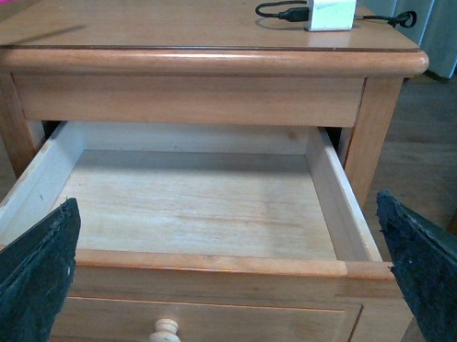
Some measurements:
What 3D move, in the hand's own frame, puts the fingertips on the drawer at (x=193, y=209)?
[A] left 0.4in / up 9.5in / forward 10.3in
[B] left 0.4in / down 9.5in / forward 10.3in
B
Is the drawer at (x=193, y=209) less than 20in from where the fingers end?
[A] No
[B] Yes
B
